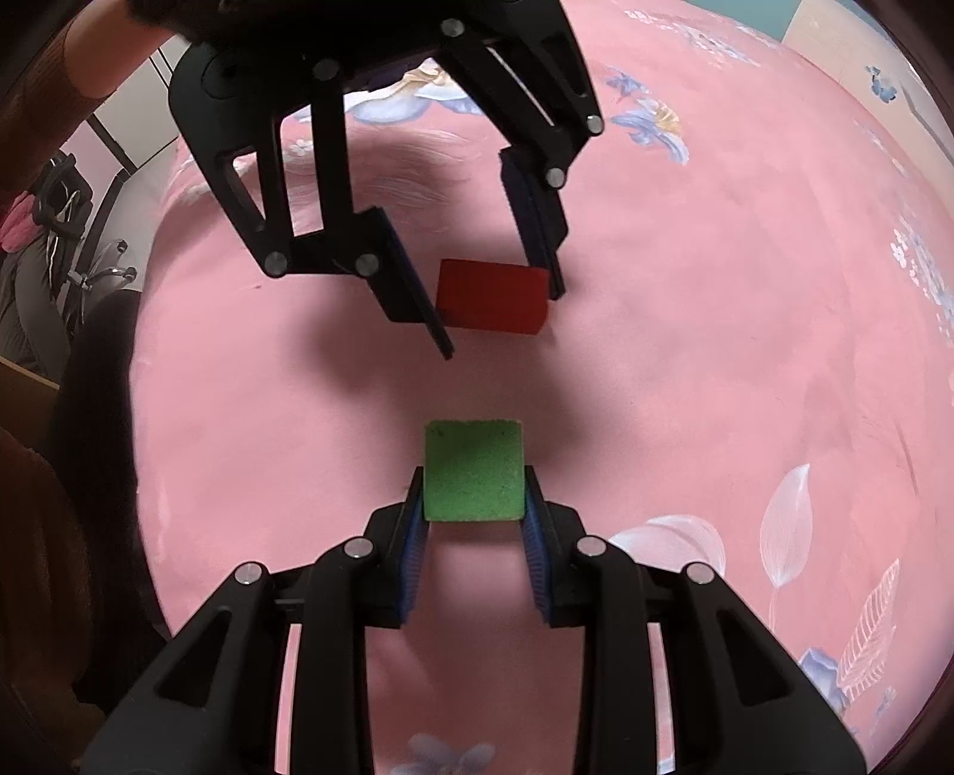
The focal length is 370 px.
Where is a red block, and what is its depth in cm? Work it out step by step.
Location: (478, 294)
Edge pixels: (437, 291), (547, 302)
Apparent size = √((547 − 437)² + (302 − 291)²) = 111 px
Actual size ≈ 3.7 cm
Depth = focal length × actual size / apparent size = 370 × 3.7 / 111 = 12.3 cm
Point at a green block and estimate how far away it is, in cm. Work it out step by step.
Location: (471, 461)
Edge pixels: (424, 470), (523, 470)
Apparent size = 523 − 424 = 99 px
Actual size ≈ 2.8 cm
Depth = focal length × actual size / apparent size = 370 × 2.8 / 99 = 10.5 cm
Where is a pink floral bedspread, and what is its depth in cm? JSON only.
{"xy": [733, 391], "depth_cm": 14.3}
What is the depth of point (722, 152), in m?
0.192
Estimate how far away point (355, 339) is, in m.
0.155
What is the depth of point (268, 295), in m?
0.160
